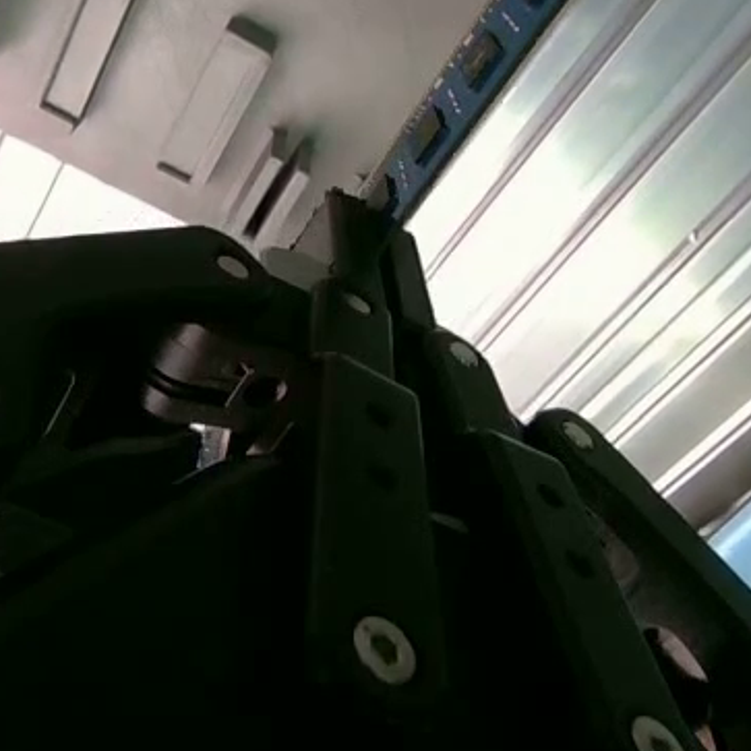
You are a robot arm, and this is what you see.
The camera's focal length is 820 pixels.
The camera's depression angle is 53 degrees.
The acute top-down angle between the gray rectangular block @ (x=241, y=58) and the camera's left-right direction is 58 degrees.
